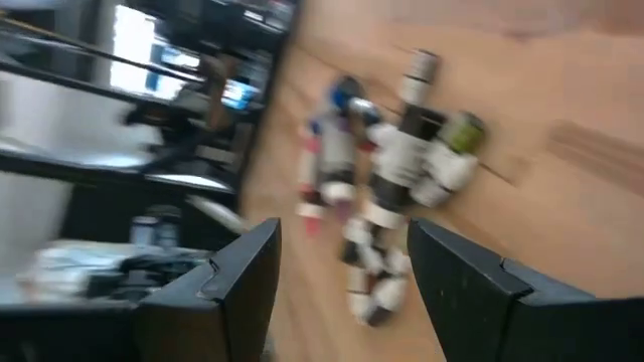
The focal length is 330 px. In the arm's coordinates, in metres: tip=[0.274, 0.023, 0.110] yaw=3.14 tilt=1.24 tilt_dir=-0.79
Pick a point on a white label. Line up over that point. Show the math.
White label: pixel (404, 152)
Spot straight below the gripper: (570, 259)
Error right in the picture ~ -0.075 m
Error up in the picture ~ 0.085 m
Picture right, in the arm's axes = (cos(yaw), sin(yaw)) = (cos(3.14), sin(3.14)) = (-1.000, 0.002)
Picture up, in the arm's axes = (-sin(yaw), cos(yaw)) = (-0.002, -1.000)
Move = error right * picture right + error up * picture up = -0.075 * (-1.000, 0.002) + 0.085 * (-0.002, -1.000) = (0.075, -0.085) m
Goal = tip + move = (0.274, 0.023) + (0.075, -0.085) = (0.349, -0.062) m
Length of the move = sqrt(0.075**2 + (-0.085)**2) = 0.113 m
Lined up already (within 0.02 m)? 0.113 >= 0.02, so no
